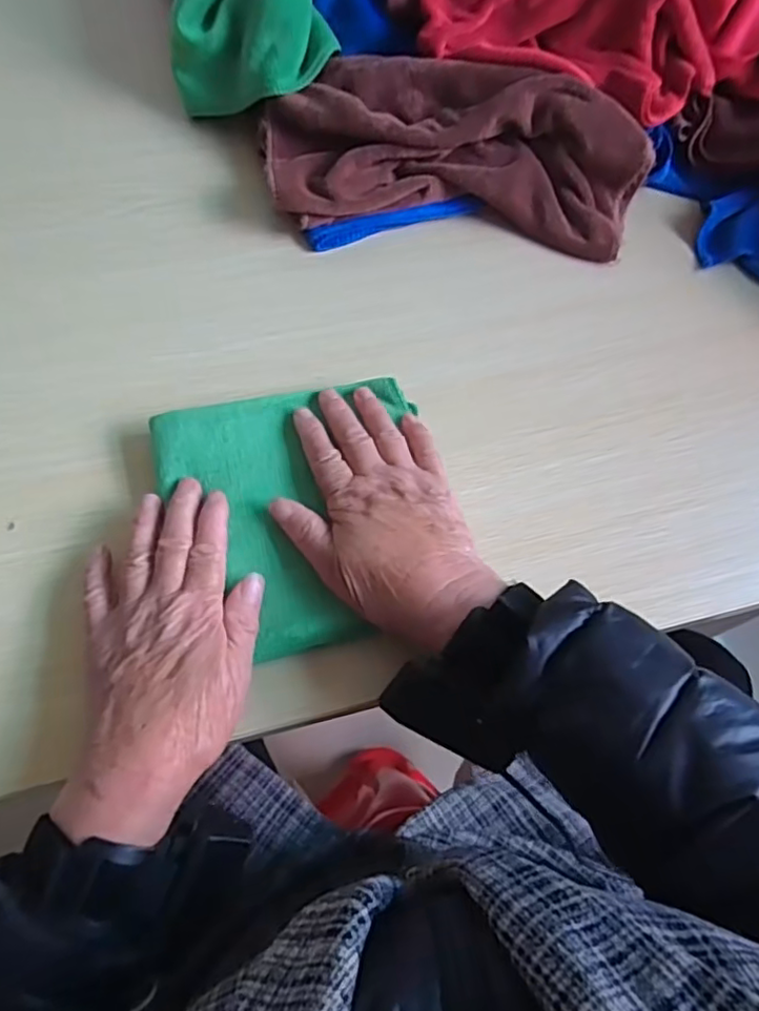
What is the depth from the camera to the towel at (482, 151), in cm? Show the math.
Opposite edges: (260, 127), (650, 171)
Real span across the view: about 31.2 cm
Apparent span = sqrt((650 - 260)^2 + (171 - 127)^2) = 392 px
Focal length: about 640 px
Depth = focal length * real span / apparent span = 640 * 31.2 / 392 = 50.9 cm
